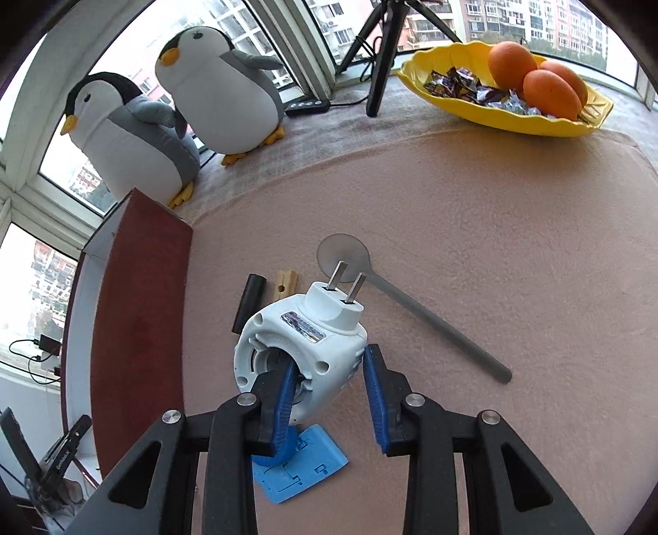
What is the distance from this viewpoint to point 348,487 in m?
0.14

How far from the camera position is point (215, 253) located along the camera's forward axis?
25.7 centimetres

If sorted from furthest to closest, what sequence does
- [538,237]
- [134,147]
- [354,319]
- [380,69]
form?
1. [134,147]
2. [380,69]
3. [538,237]
4. [354,319]

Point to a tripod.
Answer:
[381,58]

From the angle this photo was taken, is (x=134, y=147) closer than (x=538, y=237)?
No

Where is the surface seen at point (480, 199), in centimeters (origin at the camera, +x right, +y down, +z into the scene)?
(12.4, -7.1, 17.4)

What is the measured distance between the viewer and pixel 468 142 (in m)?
0.20

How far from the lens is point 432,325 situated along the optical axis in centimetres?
15.7

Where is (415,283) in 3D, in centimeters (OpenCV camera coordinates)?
(6.0, -0.2, 17.2)

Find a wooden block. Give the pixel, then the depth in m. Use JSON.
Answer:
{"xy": [285, 284], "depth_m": 0.197}

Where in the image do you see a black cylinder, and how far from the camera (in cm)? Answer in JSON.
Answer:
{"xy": [249, 303], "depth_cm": 20.0}

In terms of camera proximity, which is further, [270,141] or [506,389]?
[270,141]

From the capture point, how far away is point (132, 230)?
19.5 centimetres

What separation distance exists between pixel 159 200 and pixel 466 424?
1.454 feet

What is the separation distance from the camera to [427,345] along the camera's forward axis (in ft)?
0.51

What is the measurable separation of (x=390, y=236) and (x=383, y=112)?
18.2 centimetres

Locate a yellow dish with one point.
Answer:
(510, 111)

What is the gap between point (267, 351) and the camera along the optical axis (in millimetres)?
109

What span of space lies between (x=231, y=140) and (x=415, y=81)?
0.24m

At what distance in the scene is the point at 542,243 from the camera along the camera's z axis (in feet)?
0.47

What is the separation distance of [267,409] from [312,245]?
6.24 inches

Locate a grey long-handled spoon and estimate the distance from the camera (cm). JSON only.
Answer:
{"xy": [411, 305], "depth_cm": 16.5}
